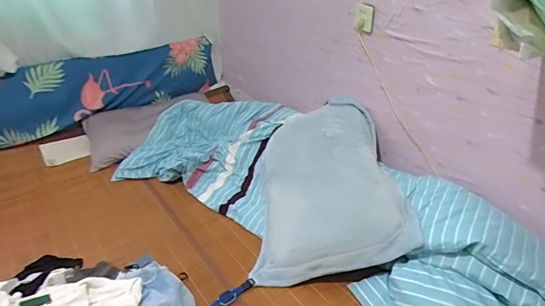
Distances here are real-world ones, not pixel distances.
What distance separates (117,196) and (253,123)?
64.6cm

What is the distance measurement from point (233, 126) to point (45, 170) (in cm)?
82.8

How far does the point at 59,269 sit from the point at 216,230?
1.611ft

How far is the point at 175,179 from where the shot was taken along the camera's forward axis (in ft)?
5.144

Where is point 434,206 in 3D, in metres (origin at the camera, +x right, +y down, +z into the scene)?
(0.459, 0.150, 1.086)

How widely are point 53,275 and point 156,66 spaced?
45.06 inches

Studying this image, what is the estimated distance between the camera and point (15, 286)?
1048 mm

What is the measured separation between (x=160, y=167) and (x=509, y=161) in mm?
1249

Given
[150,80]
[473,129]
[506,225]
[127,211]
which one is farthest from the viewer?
[150,80]

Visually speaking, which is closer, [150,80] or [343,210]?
[343,210]

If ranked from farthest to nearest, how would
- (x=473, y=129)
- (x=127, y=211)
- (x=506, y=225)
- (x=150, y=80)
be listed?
(x=150, y=80) → (x=127, y=211) → (x=473, y=129) → (x=506, y=225)

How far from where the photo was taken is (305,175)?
50.28 inches

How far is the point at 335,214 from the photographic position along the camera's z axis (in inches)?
45.74

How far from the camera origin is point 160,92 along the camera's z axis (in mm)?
2026

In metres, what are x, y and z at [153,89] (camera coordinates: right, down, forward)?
(-0.621, -0.333, 2.011)

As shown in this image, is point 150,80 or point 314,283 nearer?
point 314,283

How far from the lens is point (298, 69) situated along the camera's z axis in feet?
6.486

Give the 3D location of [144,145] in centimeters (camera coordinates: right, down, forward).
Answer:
(-56.0, -3.1, 167.4)

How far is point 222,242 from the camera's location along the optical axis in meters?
1.321

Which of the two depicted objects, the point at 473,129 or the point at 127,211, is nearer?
the point at 473,129

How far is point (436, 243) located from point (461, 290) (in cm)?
12.6

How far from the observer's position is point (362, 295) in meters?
1.075

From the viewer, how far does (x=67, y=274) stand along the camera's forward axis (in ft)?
3.634
